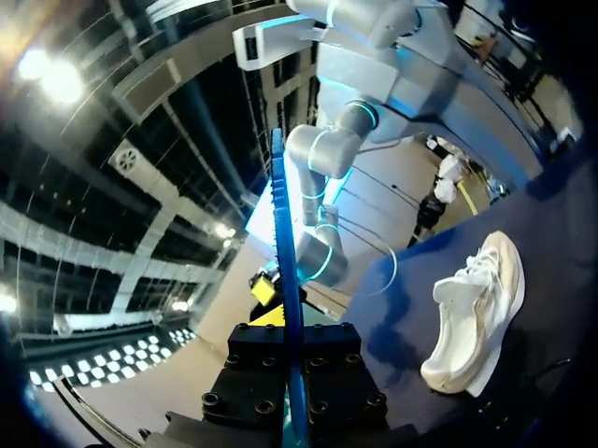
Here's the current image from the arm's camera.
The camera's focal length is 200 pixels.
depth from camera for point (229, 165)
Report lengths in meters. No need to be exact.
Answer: Approx. 5.17 m.
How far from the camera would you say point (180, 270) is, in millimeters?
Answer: Approx. 5293 mm.
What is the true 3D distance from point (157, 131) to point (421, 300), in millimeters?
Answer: Approx. 4892 mm.
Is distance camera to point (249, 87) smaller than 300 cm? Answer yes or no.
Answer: No.
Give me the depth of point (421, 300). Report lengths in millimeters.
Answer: Approx. 441 mm.
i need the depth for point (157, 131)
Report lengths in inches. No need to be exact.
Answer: Approx. 122 in.
